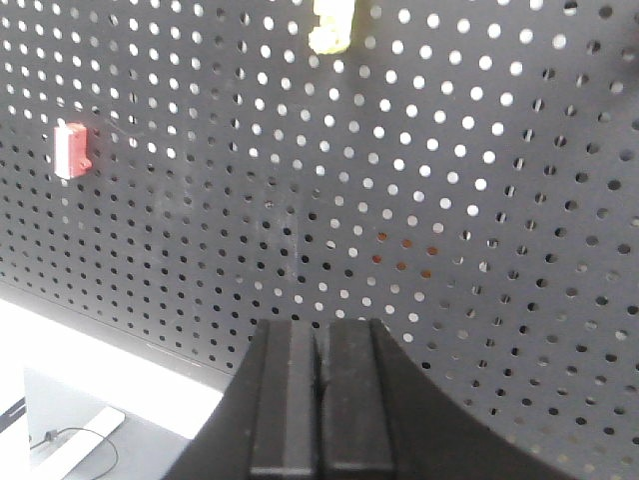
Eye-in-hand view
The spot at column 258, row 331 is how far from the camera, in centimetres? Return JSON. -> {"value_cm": 10.5}
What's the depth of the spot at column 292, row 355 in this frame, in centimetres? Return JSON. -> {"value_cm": 9.4}
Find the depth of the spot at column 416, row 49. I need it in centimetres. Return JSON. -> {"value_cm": 27.6}
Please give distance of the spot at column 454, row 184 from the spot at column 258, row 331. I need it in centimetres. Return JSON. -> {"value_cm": 21.1}
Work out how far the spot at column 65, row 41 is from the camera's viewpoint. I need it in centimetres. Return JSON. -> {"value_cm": 35.6}
